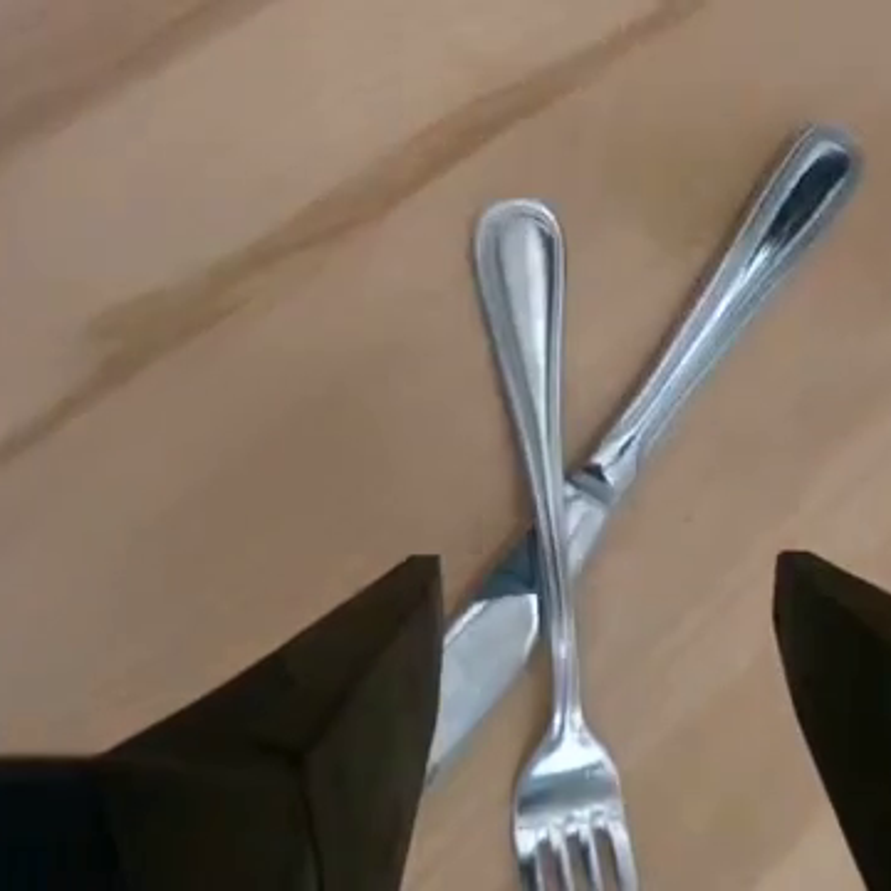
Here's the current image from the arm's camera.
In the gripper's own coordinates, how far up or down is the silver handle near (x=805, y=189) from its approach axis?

47 mm up

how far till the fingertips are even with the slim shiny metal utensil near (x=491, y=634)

Around 57 mm

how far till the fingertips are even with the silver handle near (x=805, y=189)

Around 112 mm

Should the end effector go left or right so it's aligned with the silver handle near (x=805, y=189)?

Right

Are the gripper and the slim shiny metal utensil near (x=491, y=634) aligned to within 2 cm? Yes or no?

No

